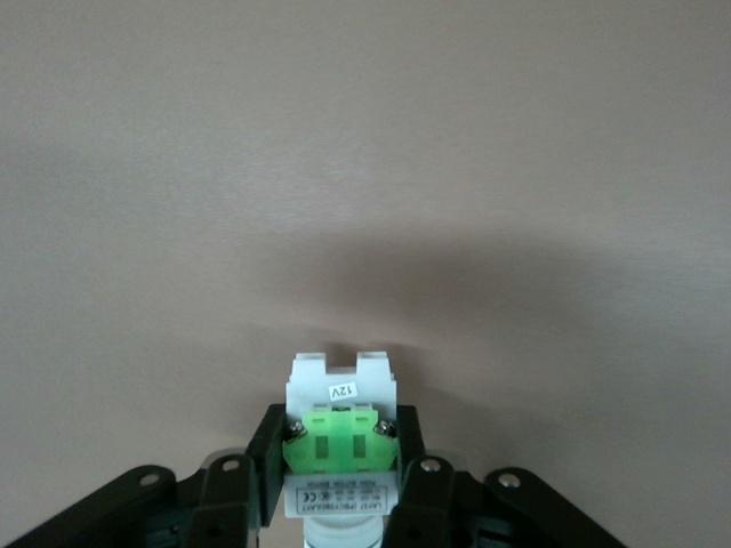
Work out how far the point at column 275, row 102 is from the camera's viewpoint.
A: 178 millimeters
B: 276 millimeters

A

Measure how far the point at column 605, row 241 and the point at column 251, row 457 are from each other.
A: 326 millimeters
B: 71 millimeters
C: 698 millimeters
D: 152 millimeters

D

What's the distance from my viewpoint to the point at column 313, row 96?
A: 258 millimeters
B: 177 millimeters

B

